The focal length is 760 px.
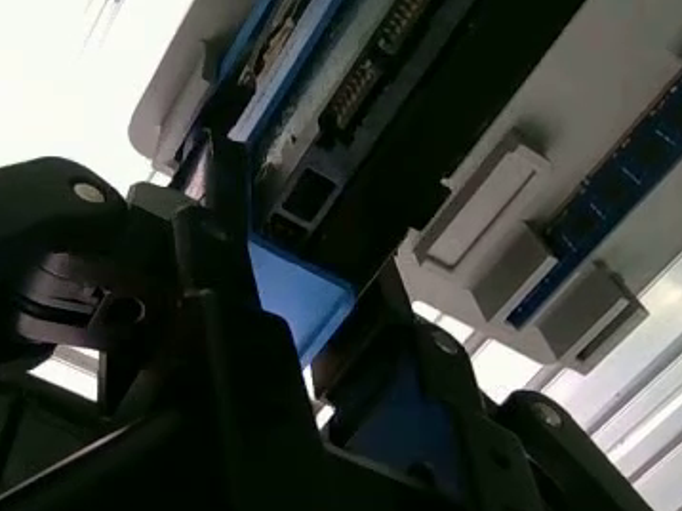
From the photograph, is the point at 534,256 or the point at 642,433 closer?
the point at 534,256

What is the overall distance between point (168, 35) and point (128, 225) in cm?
16.6

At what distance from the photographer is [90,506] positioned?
6.7 cm

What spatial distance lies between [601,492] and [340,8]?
0.092 metres

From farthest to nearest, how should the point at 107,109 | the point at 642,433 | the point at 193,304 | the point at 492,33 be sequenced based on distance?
the point at 642,433 > the point at 107,109 > the point at 492,33 > the point at 193,304

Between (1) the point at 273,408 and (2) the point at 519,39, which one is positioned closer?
(1) the point at 273,408

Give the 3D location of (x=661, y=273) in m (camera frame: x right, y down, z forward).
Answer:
(0.131, 0.008, 0.331)

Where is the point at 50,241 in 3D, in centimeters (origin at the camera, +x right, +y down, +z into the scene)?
(-3.7, -0.2, 9.3)

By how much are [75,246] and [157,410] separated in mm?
27

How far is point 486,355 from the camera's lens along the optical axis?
1.124 ft

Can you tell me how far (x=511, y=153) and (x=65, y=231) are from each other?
205mm

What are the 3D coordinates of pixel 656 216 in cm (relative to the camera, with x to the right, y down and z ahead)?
(11.9, -1.5, 30.8)

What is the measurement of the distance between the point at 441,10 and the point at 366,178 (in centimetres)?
2.7

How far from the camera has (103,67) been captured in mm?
258

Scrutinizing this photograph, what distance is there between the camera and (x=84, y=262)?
0.324 feet

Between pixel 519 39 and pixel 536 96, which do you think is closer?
pixel 519 39

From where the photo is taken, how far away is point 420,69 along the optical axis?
0.118m

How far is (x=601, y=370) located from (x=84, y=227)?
302 mm

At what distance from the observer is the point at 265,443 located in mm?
76

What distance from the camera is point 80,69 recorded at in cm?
25.7

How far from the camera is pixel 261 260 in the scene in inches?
4.70

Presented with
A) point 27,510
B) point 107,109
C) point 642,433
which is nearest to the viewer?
point 27,510

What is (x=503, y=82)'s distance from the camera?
118 mm
